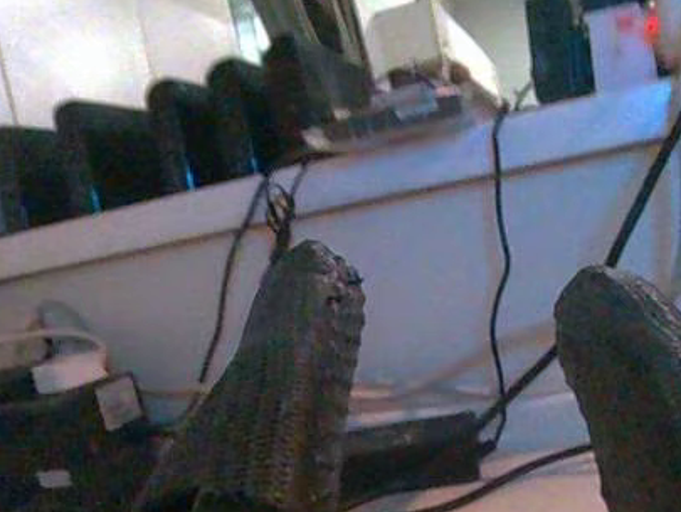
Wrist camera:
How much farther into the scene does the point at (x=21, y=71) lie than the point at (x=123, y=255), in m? around 0.228m
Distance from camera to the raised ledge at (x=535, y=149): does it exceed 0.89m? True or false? false
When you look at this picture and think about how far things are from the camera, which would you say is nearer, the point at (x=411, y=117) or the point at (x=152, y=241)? the point at (x=411, y=117)
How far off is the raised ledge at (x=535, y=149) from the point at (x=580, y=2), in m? around 0.136m
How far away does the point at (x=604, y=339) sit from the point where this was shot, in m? around 0.083m
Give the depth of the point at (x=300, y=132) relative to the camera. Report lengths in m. around 0.559m
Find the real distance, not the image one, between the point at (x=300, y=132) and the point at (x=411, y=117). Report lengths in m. around 0.149m
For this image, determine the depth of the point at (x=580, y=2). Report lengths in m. around 0.489m
